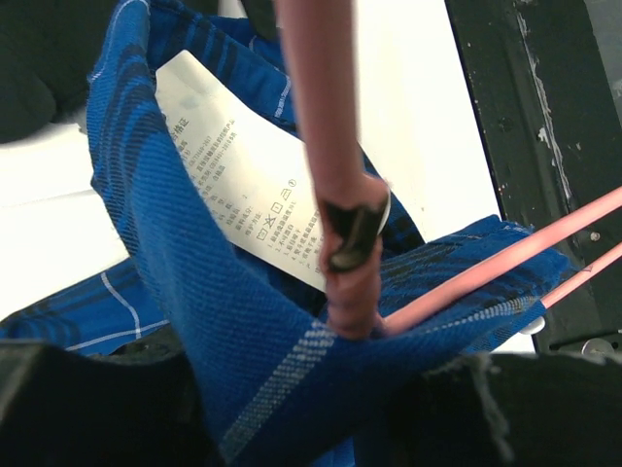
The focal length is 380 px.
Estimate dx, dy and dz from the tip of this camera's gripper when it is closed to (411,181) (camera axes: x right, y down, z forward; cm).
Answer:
(9.4, -6.8, 21.0)

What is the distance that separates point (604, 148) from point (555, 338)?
18.7 centimetres

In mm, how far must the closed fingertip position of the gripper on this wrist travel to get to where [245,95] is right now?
84

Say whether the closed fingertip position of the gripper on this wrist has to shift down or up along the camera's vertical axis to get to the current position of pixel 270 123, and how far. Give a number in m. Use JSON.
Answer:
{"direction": "up", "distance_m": 0.058}

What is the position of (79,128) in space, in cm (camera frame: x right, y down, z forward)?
(-21.1, -9.6, 33.8)

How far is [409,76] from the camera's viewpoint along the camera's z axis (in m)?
0.37

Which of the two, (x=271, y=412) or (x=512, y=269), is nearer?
(x=271, y=412)

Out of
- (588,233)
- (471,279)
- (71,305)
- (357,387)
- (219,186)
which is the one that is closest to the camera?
(357,387)

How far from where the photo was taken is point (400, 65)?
369mm

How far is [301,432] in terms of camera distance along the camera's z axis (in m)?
0.06

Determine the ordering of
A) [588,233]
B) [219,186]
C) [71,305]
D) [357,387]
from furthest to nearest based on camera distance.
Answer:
[588,233] → [71,305] → [219,186] → [357,387]

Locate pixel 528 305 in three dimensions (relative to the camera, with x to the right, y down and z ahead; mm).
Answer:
(48, 16, 87)

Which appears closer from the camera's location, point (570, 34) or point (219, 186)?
point (219, 186)

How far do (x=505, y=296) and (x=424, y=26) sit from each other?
0.37 metres

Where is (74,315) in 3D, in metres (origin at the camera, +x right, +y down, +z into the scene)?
(-0.195, 0.064, 0.306)

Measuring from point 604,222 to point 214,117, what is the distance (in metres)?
0.38

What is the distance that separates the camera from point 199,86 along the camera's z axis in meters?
0.14

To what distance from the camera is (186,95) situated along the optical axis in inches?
5.36

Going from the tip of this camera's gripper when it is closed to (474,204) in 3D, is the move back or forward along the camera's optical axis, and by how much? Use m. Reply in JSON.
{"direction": "forward", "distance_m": 0.211}

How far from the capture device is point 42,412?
0.118 feet

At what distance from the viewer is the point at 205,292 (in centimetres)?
6.5

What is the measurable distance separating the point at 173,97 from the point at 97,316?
0.24m

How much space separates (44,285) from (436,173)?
1.204 feet

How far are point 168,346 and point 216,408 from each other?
19 millimetres

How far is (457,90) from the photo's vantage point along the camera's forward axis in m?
0.37

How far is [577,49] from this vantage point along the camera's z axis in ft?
1.23

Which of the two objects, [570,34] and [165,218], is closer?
[165,218]
